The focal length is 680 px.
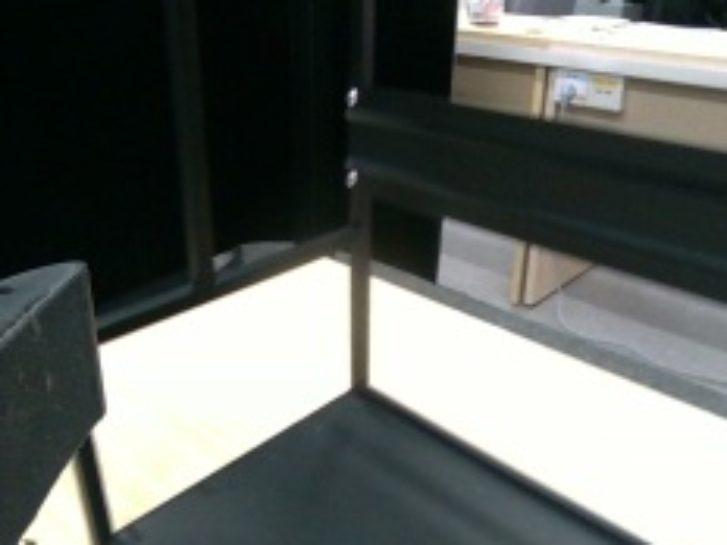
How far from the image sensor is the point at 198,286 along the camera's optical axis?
1.087ft

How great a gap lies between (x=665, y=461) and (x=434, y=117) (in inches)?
10.15

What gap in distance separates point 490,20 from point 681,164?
165.9 cm

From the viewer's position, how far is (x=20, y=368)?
73mm

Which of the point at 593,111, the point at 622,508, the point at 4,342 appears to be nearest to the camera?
the point at 4,342

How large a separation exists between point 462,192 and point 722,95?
125.1 cm

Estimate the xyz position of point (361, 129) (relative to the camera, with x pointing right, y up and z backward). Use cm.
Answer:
(-0.1, 7.8, -36.8)

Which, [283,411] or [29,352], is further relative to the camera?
[283,411]

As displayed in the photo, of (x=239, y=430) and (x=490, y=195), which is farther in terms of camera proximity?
(x=239, y=430)

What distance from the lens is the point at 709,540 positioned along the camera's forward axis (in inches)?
14.39

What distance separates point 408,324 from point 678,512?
0.248 m

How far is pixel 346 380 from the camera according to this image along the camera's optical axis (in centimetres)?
49.1

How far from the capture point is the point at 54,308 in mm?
80

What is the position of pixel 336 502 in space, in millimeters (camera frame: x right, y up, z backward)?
(-14, -123, -372)

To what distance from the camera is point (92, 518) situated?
0.338m

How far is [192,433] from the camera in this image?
43.6 centimetres

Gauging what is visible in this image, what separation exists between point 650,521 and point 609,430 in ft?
0.256

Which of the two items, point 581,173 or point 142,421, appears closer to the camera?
point 581,173

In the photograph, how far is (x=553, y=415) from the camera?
463 mm

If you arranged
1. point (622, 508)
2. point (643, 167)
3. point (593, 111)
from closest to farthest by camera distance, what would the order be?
point (643, 167) → point (622, 508) → point (593, 111)

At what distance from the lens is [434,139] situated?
34.0 cm

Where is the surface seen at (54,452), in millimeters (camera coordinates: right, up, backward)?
(-36, -21, -81)

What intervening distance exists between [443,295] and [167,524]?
13.02 inches
